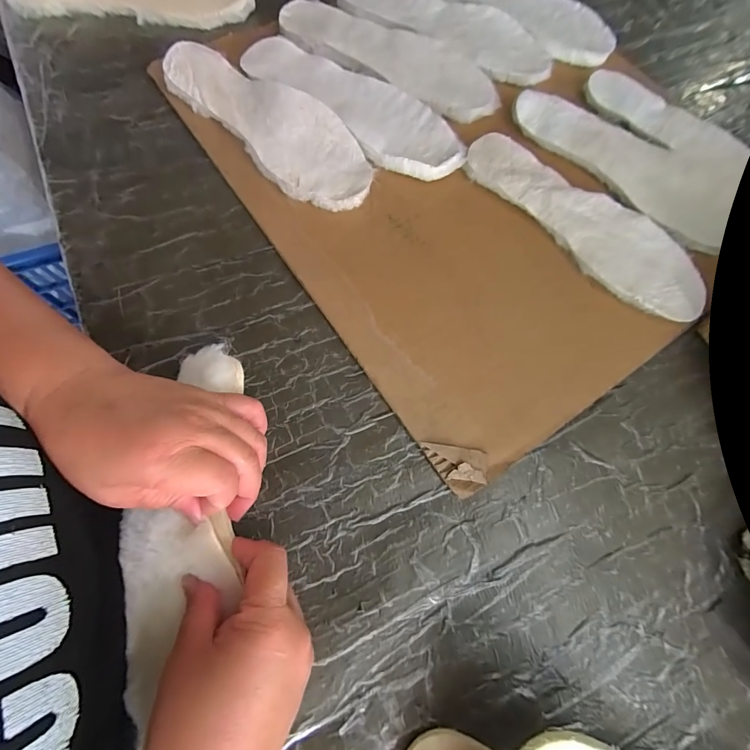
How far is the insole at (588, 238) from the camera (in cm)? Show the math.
Edges: (473, 142), (703, 309)
Actual span ≈ 30.0 cm
Span in pixels = √((703 - 473)² + (309 - 142)²) = 284 px
Focal length ≈ 370 px
Distance = focal length · actual span / span in pixels = 370 · 30.0 / 284 = 39.1 cm
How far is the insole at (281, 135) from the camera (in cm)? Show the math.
Edges: (174, 43), (361, 202)
Actual span ≈ 26.6 cm
Span in pixels = √((361 - 174)² + (202 - 43)²) = 245 px
Distance = focal length · actual span / span in pixels = 370 · 26.6 / 245 = 40.2 cm
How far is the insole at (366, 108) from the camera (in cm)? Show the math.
Edges: (254, 43), (457, 169)
Actual span ≈ 27.2 cm
Span in pixels = √((457 - 254)² + (169 - 43)²) = 239 px
Distance = focal length · actual span / span in pixels = 370 · 27.2 / 239 = 42.1 cm
